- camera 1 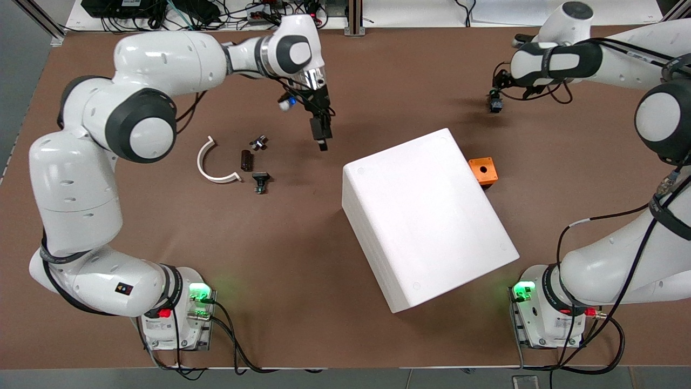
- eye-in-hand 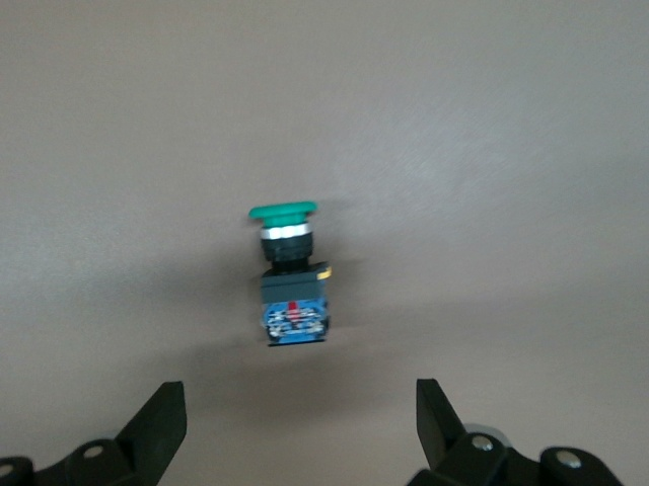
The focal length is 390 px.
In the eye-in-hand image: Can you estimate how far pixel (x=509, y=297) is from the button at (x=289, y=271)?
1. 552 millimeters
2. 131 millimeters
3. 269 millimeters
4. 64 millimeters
2. 131 millimeters
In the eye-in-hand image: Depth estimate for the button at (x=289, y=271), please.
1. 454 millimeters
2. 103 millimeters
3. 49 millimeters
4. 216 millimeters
4. 216 millimeters
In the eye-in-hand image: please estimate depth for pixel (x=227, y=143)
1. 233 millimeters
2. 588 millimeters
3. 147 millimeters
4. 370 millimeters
1. 233 millimeters
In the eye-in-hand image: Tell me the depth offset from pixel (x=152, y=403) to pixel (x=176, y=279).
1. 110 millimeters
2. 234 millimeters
1. 110 millimeters
